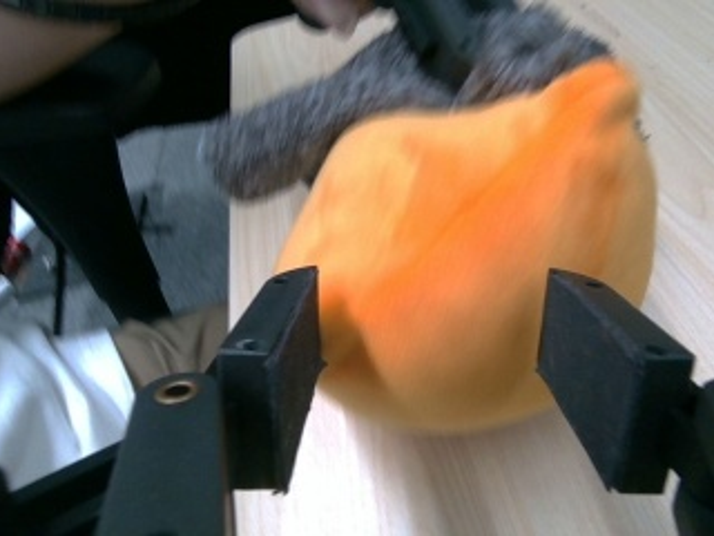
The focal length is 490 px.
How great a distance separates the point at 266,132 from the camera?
0.171m

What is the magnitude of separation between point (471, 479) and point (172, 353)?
0.231 metres

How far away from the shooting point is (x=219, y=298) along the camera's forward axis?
115.1 cm

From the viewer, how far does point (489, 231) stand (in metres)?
0.119

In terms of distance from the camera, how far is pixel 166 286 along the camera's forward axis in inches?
47.51

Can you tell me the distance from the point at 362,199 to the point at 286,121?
0.061 metres

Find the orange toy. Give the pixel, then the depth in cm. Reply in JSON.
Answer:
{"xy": [469, 257], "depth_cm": 11.9}

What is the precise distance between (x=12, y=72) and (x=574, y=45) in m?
0.348

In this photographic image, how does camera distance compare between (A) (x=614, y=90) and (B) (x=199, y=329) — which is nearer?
(A) (x=614, y=90)

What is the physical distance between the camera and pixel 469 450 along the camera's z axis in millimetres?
181

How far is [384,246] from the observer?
0.119 metres

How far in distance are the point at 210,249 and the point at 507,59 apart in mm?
1196

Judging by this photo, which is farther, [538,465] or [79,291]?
[79,291]

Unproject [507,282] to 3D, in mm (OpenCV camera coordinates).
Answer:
(34, 3, 109)

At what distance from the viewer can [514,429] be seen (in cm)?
18.2

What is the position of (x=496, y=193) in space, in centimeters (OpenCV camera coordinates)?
(3.5, -1.9, 12.0)

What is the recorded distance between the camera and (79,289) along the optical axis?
1.257 m

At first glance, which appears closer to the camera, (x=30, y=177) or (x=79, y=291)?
(x=30, y=177)
